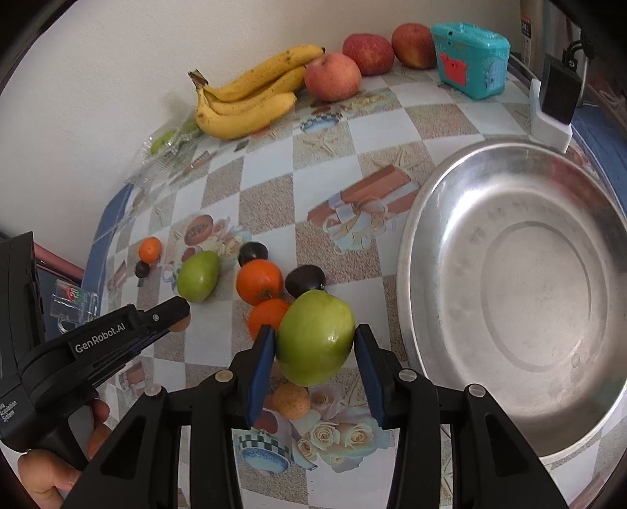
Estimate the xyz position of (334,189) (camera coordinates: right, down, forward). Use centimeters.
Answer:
(2.0, -7.1, 20.6)

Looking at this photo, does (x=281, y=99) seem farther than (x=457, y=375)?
Yes

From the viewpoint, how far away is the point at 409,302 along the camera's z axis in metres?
0.124

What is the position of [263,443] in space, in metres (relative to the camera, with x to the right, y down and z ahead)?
(-0.040, 0.141, 0.154)

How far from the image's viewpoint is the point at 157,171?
413mm

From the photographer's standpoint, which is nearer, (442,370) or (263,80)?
(442,370)

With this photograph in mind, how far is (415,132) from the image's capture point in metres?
0.194

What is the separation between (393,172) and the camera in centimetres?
19.0

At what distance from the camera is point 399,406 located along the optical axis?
64 mm

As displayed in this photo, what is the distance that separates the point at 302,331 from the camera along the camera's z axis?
105 mm

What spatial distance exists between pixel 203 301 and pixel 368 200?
0.186 meters

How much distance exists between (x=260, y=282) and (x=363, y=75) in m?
0.328

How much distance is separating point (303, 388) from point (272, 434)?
0.054m

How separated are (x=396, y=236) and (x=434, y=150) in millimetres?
98

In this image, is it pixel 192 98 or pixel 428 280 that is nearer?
pixel 428 280

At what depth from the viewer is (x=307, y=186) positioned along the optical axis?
220 millimetres

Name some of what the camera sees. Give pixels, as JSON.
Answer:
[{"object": "black adapter", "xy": [558, 88]}, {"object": "teal box", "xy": [470, 58]}, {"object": "white holder", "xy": [548, 125]}]

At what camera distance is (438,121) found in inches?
7.43
